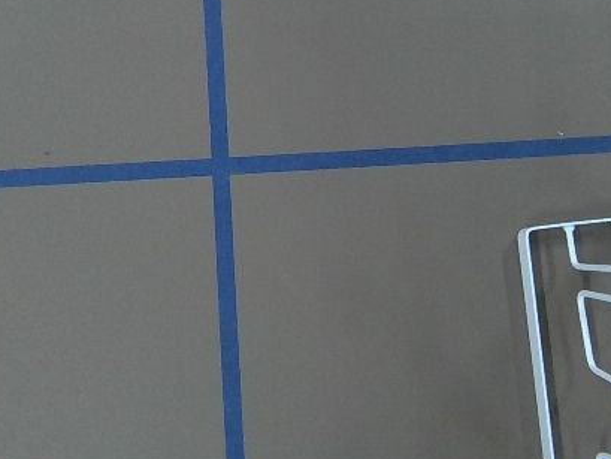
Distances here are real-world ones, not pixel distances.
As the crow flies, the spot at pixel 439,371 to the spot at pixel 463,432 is 36 millimetres.
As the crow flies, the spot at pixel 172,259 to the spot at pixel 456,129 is 180 millimetres.
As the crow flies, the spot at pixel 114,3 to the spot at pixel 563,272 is 303 millimetres.
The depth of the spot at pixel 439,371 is 394 millimetres.
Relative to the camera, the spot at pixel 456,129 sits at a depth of 401 millimetres.
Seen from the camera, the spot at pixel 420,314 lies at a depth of 396 millimetres.
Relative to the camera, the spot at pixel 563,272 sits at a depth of 397 millimetres.
